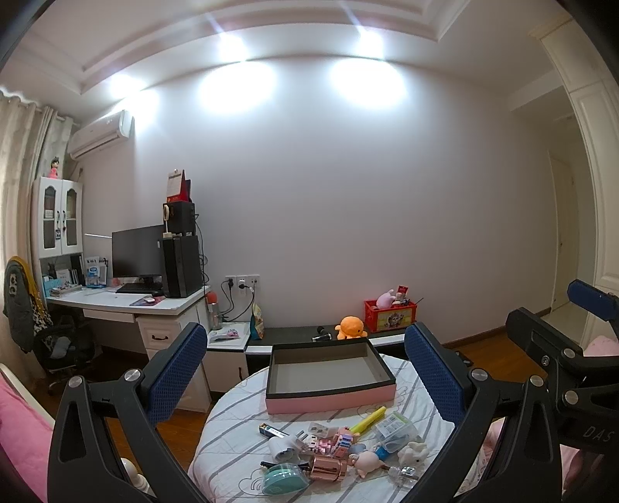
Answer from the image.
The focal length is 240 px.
In camera coordinates, the yellow highlighter located at column 370, row 418 has a depth of 0.37 meters.
In terms of distance to the camera, between the round table located at column 232, row 426 and the white desk located at column 128, row 302 the larger belongs to the white desk.
Seen from the camera, the orange plush octopus located at column 350, row 327 lies at a depth of 1.38 meters.
